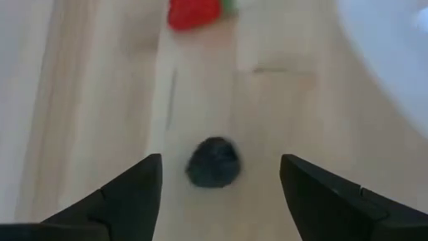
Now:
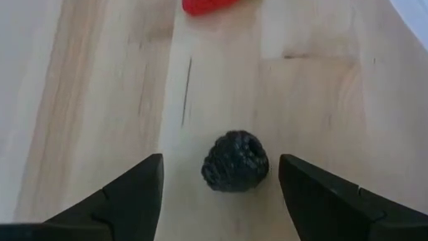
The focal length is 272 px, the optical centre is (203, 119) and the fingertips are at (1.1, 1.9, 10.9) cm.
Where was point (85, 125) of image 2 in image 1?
[79, 129]
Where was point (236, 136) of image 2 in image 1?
[215, 142]
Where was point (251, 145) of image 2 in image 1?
[227, 149]
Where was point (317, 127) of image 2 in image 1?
[282, 132]
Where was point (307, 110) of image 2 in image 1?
[274, 118]
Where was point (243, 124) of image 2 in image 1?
[221, 129]
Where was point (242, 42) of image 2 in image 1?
[220, 57]
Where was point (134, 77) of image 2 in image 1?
[123, 87]
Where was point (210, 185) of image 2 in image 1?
[193, 182]
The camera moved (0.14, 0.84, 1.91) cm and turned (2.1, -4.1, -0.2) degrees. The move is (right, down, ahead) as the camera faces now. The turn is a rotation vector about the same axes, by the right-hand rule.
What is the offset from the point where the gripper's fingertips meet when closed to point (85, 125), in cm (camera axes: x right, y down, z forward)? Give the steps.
Same point in image 1: (79, 129)
Lens distortion: small
With the camera's turn undone = (79, 129) rotated by (-2.1, 4.1, 0.2) degrees = (102, 138)
Shift in x = 102 - 85 = 17 px
Pixels from centre = 102 - 203 = -101 px
Depth = (focal length * move right - pixels from centre * move ahead) / shift = (272 * 0.14 - (-101) * 1.91) / 17 = (38.08 - (-192.91)) / 17 = 230.99 / 17 = 13.6 cm
Right of the camera = (x - centre x) * depth / focal length = (85 - 203) * 13.6 / 272 = -5.9 cm
Down from the camera = (y - centre y) * depth / focal length = (125 - 119) * 13.6 / 272 = 0.3 cm
Offset = (right, down, depth) - fingertips = (-5.9, 0.3, 13.6) - (1.1, 1.9, 10.9) = (-7.0, -1.6, 2.7) cm
If I closed now, would that point be between the fingertips? no
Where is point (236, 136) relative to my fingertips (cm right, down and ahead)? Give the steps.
Same point in image 1: (215, 142)
Lens distortion: small
With the camera's turn undone = (215, 142) rotated by (-2.1, 4.1, 0.2) degrees = (235, 152)
Shift in y = 152 - 136 = 16 px
Pixels from centre = 152 - 119 = 33 px
Depth = (focal length * move down - pixels from centre * move ahead) / shift = (272 * 0.84 - 33 * 1.91) / 16 = (228.48 - 63.03) / 16 = 165.45 / 16 = 10.3 cm
Right of the camera = (x - centre x) * depth / focal length = (236 - 203) * 10.3 / 272 = 1.2 cm
Down from the camera = (y - centre y) * depth / focal length = (136 - 119) * 10.3 / 272 = 0.6 cm
Offset = (right, down, depth) - fingertips = (1.2, 0.6, 10.3) - (1.1, 1.9, 10.9) = (0.1, -1.3, -0.6) cm
If I closed now, would that point be between the fingertips? maybe
